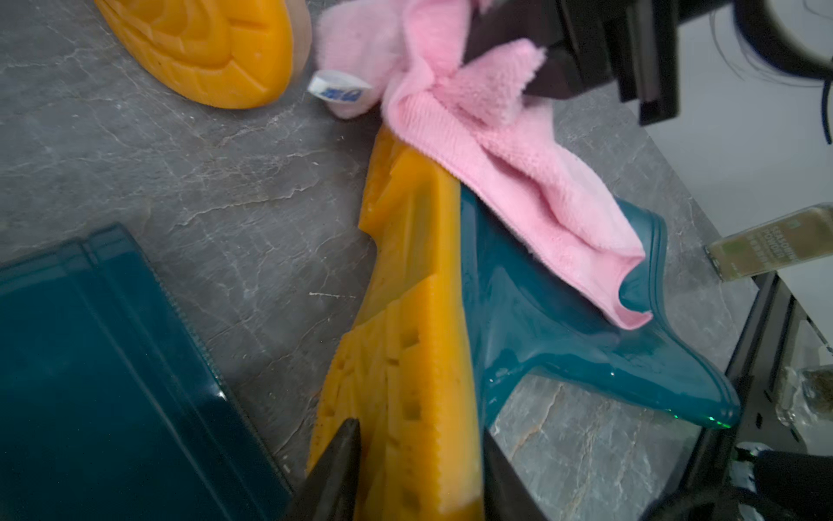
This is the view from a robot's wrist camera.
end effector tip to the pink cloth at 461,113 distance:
12.0cm
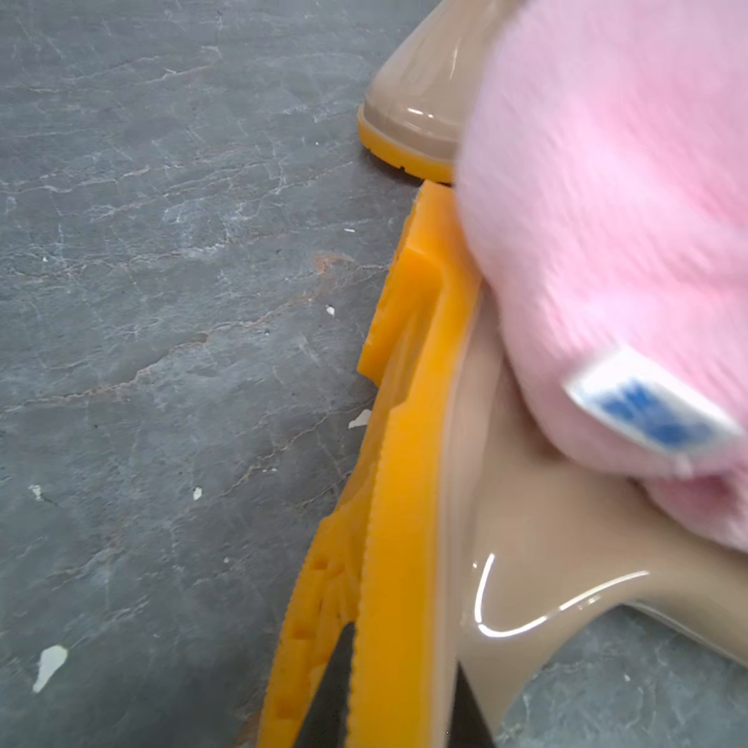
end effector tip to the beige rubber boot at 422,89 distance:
24.1cm
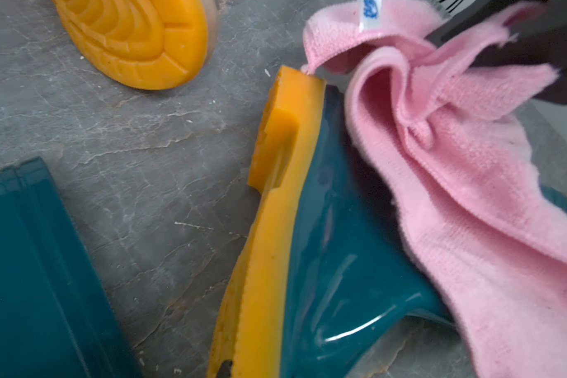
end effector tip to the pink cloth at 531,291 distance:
15.5cm
